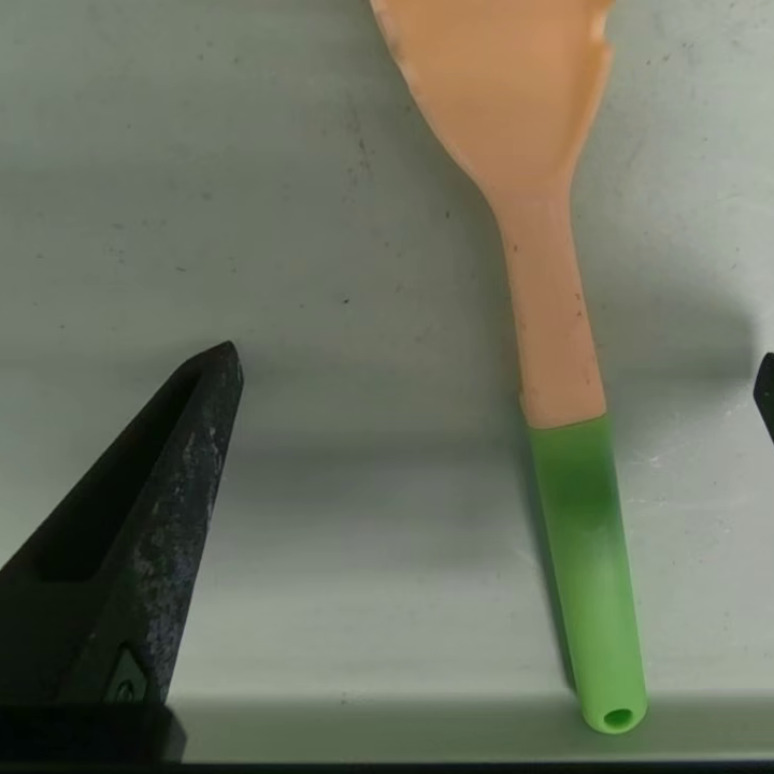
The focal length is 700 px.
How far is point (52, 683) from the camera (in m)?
0.063
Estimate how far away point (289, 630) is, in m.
0.145
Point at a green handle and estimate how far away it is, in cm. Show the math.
Pixel: (575, 466)
Opposite edges: (555, 582), (629, 572)
Size in pixels = √((629 − 555)² + (582 − 572)²) = 75 px
Real size ≈ 1.4 cm
Distance = focal length × real size / size in pixels = 700 × 1.4 / 75 = 13.1 cm
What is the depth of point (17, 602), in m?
0.071
